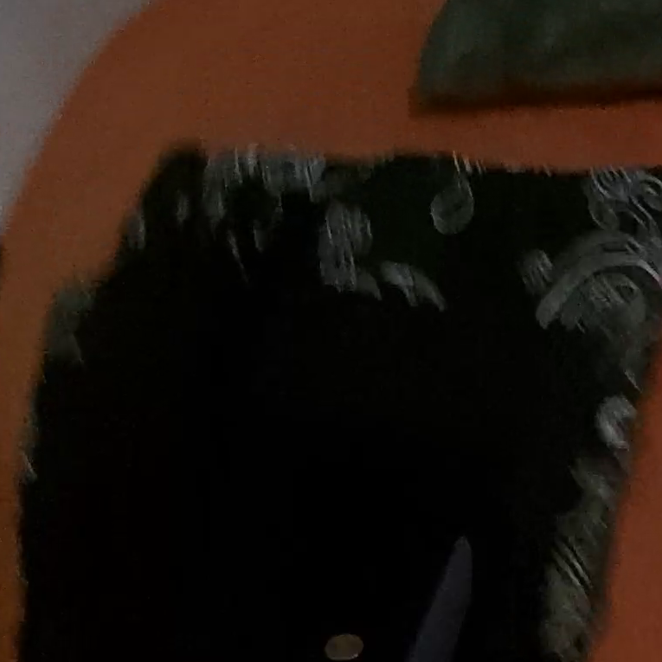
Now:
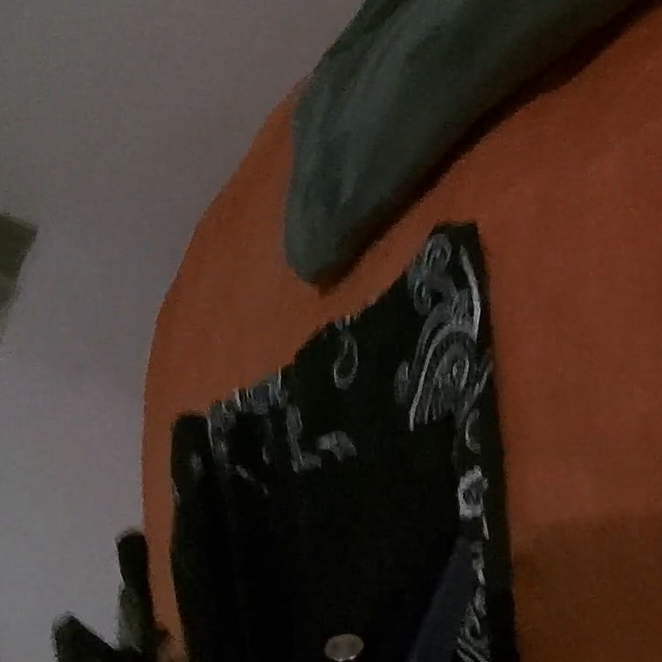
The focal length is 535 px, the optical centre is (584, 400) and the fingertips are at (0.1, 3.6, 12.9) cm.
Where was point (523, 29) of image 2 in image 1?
out of view
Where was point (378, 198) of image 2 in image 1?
[567, 79]
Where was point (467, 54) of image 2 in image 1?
out of view
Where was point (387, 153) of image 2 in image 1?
[614, 49]
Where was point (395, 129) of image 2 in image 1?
[634, 38]
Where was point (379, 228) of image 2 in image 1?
[531, 98]
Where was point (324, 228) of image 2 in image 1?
[489, 60]
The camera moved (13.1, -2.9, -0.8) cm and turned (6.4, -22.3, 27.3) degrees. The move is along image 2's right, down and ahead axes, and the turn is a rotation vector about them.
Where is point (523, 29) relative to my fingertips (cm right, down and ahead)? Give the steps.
Match in image 1: out of view, so can't triangulate
Estimated depth ≈ 20.0 cm
Right of the camera ≈ -2.8 cm
Down from the camera ≈ -16.9 cm
Offset = (right, down, depth) - fingertips = (-2.8, -16.9, 20.0) - (0.1, 3.6, 12.9) = (-2.9, -20.5, 7.1) cm
Would the fingertips close on that exact spot? no
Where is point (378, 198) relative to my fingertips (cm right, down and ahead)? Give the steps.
Match in image 1: (567, 79)
Lens distortion: noticeable, but triangulation still works here
Corrected for the turn = (567, 79) rotated by (-6.4, 22.3, -27.3) degrees = (640, 144)
Disparity in x = 640 - 378 = 262 px
Pixels from centre = 640 - 584 = 56 px
Depth = (focal length * move right - pixels from centre * move ahead) / disparity = (535 * 13.1 - 56 * (-0.8)) / 262 = (7008.5 - (-44.8)) / 262 = 7053.3 / 262 = 26.9 cm
Right of the camera ≈ -11.6 cm
Down from the camera ≈ -11.3 cm
Offset = (right, down, depth) - fingertips = (-11.6, -11.3, 26.9) - (0.1, 3.6, 12.9) = (-11.7, -14.9, 14.0) cm
Would the fingertips close on that exact spot? no
